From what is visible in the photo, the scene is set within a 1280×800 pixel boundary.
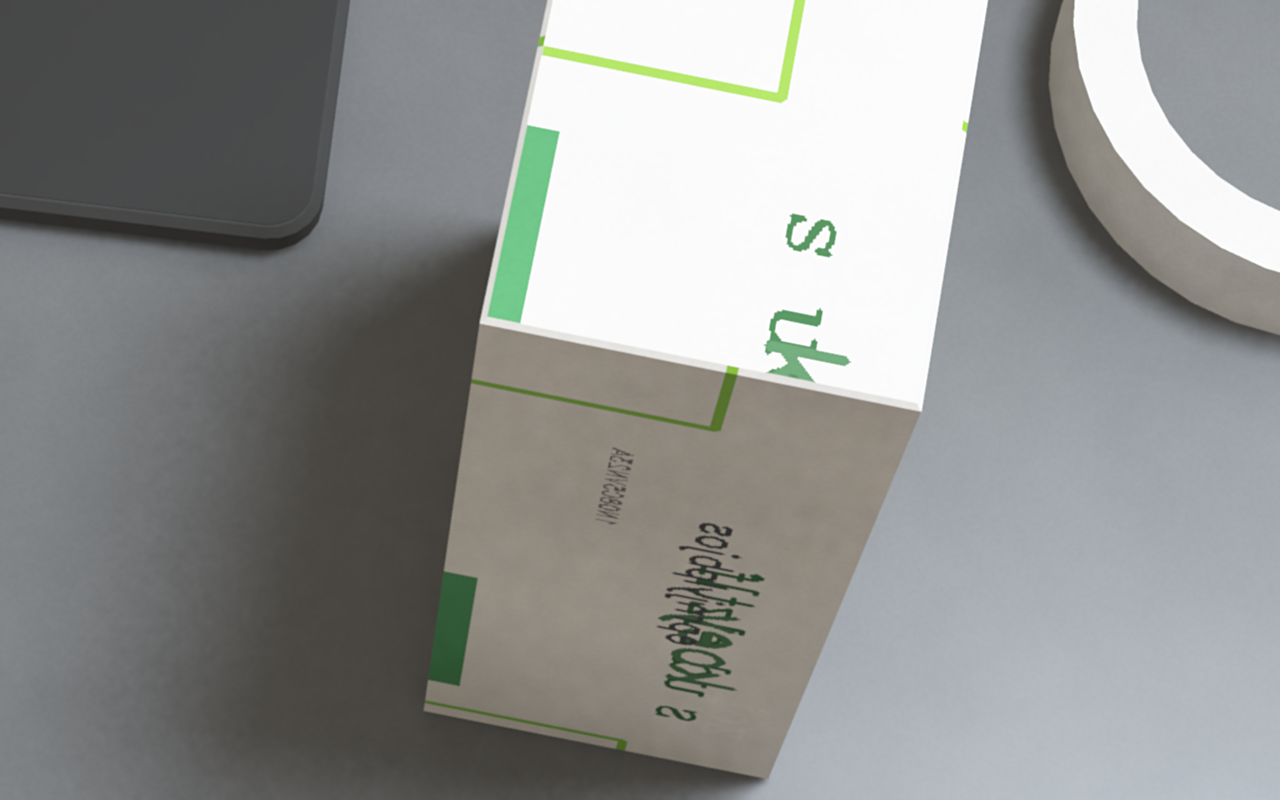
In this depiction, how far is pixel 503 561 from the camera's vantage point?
0.622 m

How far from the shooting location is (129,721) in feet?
2.263

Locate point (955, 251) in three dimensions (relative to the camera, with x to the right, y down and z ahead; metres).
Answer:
(0.057, -0.027, 0.738)

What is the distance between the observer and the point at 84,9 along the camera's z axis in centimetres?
73.1

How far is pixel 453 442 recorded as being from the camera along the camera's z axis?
2.345 feet

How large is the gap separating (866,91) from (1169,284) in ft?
0.629

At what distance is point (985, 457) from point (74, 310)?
163mm

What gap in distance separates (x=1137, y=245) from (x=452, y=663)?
156 mm

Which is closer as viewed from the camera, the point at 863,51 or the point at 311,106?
the point at 863,51

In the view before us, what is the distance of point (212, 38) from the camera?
2.400ft

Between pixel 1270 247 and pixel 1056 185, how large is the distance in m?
0.046

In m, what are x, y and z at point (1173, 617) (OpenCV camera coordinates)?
(0.094, 0.038, 0.715)

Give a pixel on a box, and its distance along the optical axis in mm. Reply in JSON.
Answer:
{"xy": [697, 362], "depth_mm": 542}

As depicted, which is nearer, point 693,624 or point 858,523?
point 858,523

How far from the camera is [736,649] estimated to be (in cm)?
64.0

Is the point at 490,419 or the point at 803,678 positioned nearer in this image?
the point at 490,419

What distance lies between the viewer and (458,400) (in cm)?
71.8

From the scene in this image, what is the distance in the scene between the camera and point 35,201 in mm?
716
